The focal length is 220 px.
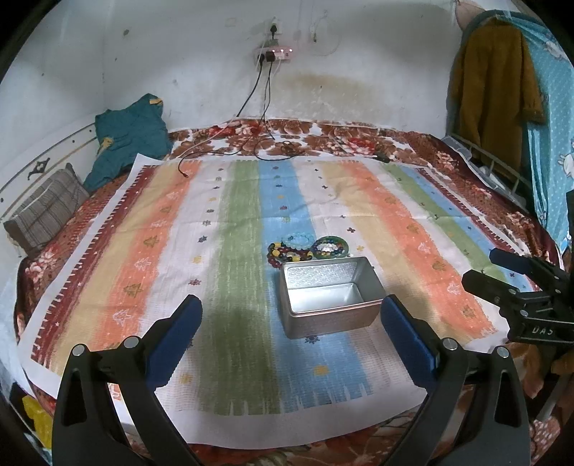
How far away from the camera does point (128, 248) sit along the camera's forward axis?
0.408 m

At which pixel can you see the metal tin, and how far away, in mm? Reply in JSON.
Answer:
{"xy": [328, 297], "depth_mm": 357}

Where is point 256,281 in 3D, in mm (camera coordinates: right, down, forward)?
(-60, 79, 376)

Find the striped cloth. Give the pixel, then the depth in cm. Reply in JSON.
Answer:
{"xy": [236, 322], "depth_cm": 30.9}

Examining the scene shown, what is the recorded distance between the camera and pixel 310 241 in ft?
1.552

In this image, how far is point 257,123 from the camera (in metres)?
1.021

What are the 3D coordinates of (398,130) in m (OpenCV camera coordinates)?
(0.658, -0.651, 1.120)

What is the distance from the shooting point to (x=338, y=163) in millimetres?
827

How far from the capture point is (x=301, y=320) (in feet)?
0.876

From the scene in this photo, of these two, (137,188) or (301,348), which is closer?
(301,348)

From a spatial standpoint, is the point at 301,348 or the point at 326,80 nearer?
the point at 301,348

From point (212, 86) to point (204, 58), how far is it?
17.4cm

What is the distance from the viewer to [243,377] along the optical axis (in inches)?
9.42

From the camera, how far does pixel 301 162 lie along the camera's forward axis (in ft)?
2.620

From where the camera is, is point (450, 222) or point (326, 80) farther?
point (326, 80)

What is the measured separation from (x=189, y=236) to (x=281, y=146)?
63.9 cm

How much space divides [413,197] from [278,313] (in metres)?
0.620

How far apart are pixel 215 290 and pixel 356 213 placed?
394 mm

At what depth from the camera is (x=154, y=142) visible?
78.0cm
